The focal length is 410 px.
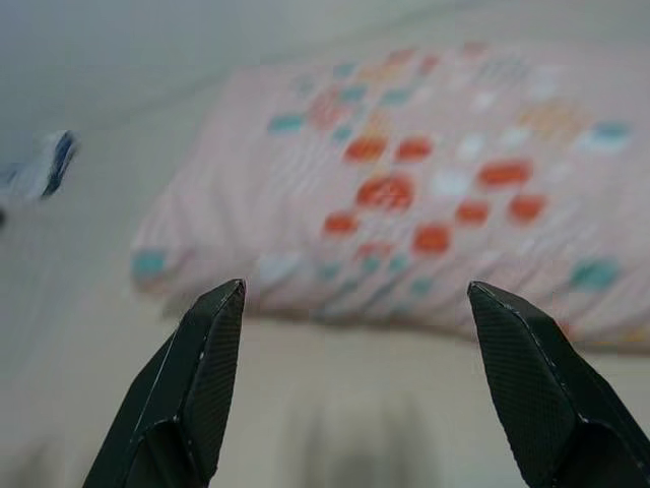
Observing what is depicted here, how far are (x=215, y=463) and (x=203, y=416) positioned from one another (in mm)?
12

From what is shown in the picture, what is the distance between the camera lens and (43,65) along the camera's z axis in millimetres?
860

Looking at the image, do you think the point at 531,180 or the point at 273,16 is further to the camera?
the point at 273,16

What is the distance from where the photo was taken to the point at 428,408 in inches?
13.83

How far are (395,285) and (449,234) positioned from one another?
5.7 centimetres

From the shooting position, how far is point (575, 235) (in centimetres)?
29.1

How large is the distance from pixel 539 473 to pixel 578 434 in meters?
0.015

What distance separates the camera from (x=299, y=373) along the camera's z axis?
400 mm

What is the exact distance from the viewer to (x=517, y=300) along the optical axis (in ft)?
0.318

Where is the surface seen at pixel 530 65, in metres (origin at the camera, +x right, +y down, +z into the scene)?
(0.202, -0.170, 0.402)

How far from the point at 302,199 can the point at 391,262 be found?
95 millimetres

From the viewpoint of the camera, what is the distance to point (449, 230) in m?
0.315

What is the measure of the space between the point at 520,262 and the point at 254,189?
0.227 metres

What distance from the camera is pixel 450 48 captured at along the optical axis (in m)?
0.459

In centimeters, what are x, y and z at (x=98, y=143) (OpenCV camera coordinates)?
(-50.0, -21.3, 91.9)

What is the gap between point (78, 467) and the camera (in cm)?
41.7

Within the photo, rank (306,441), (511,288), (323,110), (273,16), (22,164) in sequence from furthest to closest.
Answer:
(22,164), (273,16), (323,110), (306,441), (511,288)

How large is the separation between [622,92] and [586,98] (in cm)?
3.0

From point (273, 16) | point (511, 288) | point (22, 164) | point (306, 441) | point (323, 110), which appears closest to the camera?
point (511, 288)

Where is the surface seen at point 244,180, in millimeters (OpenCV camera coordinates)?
(-73, -55, 384)

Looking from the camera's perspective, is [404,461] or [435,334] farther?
[435,334]

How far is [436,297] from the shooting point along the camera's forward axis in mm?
320

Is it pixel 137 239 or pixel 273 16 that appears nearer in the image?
pixel 137 239
